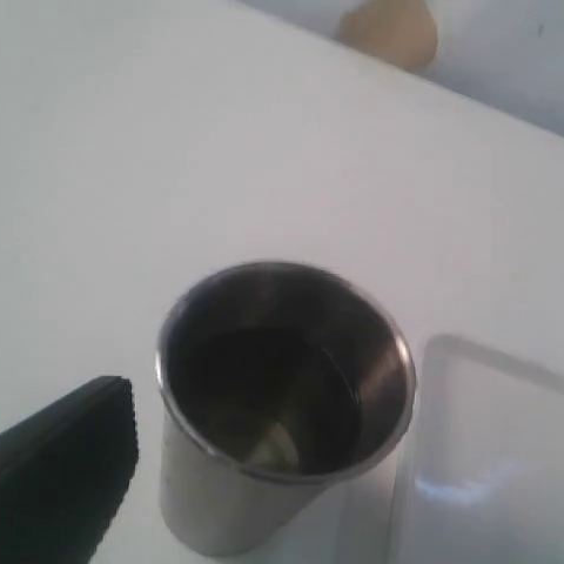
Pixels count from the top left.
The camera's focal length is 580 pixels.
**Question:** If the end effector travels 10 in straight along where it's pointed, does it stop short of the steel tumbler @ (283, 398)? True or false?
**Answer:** False.

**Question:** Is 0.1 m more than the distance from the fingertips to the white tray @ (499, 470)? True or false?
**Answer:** False.

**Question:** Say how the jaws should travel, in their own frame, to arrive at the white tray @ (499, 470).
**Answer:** Shift 8.1 cm right, 16.2 cm down and 17.1 cm forward.

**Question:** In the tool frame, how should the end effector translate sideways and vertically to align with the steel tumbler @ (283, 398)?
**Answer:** It's 3.5 cm left and 8.1 cm down.

